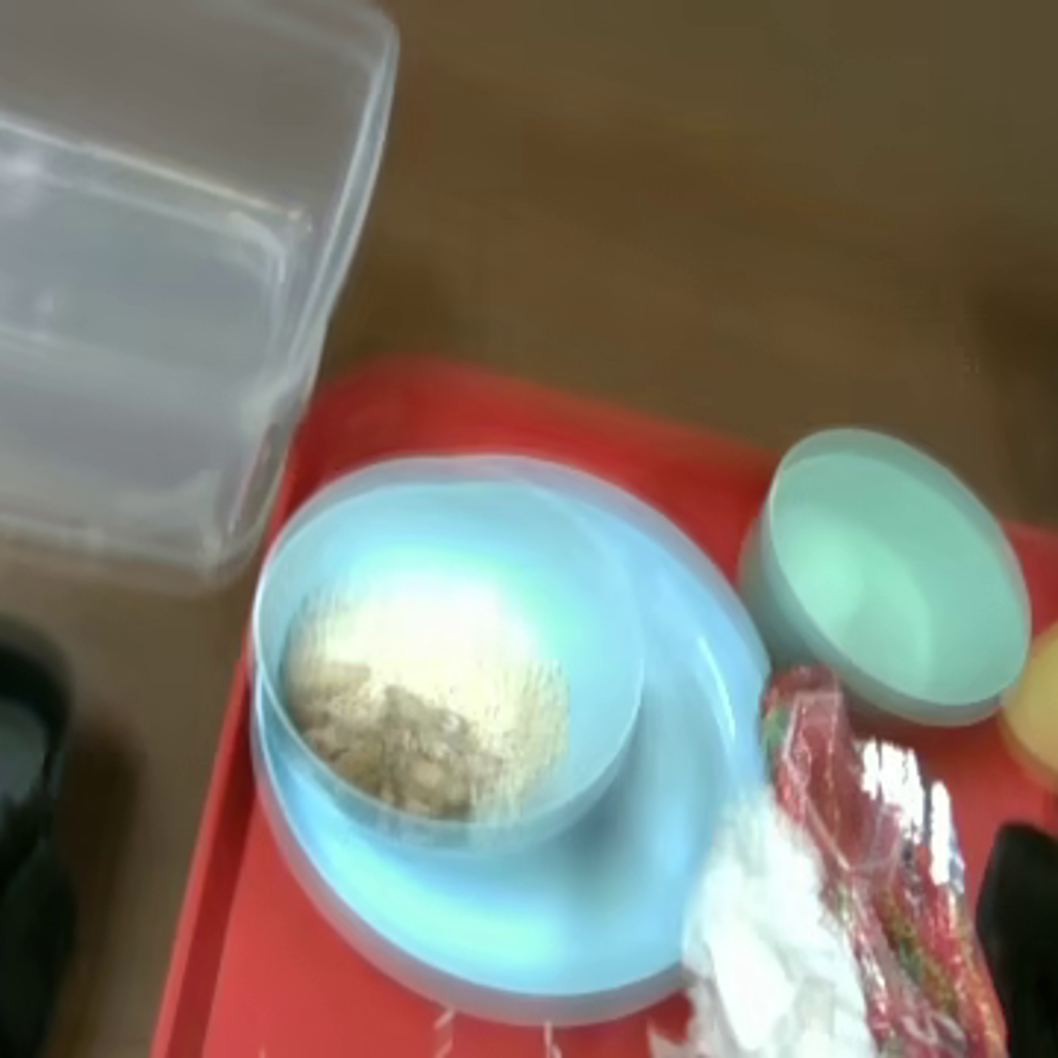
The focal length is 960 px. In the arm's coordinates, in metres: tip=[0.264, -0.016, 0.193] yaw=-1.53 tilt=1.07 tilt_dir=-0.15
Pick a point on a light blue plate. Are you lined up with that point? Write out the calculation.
Light blue plate: at (533, 936)
Where the gripper would land if it went straight down: (272, 1046)
Error right in the image ≈ 0.074 m
Error up in the image ≈ 0.032 m
Image right, in the arm's axes = (cos(yaw), sin(yaw)) = (cos(-1.53), sin(-1.53)) = (0.041, -0.999)
Image up, in the arm's axes = (-sin(yaw), cos(yaw)) = (0.999, 0.041)
Move = error right × image right + error up × image up = 0.074 × (0.041, -0.999) + 0.032 × (0.999, 0.041) = (0.035, -0.073) m
New position = tip + move = (0.264, -0.016) + (0.035, -0.073) = (0.299, -0.089) m
Length of the move = √(0.035² + (-0.073)²) = 0.081 m
Lined up (within 0.02 m)? 0.081 ≥ 0.02, so no
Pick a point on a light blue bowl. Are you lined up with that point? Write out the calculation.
Light blue bowl: at (415, 527)
Where the gripper would land if it went straight down: (272, 1046)
Error right in the image ≈ 0.022 m
Error up in the image ≈ 0.157 m
Image right, in the arm's axes = (cos(yaw), sin(yaw)) = (cos(-1.53), sin(-1.53)) = (0.041, -0.999)
Image up, in the arm's axes = (-sin(yaw), cos(yaw)) = (0.999, 0.041)
Move = error right × image right + error up × image up = 0.022 × (0.041, -0.999) + 0.157 × (0.999, 0.041) = (0.158, -0.016) m
New position = tip + move = (0.264, -0.016) + (0.158, -0.016) = (0.422, -0.032) m
Length of the move = √(0.158² + (-0.016)²) = 0.159 m
Lined up (within 0.02 m)? 0.159 ≥ 0.02, so no
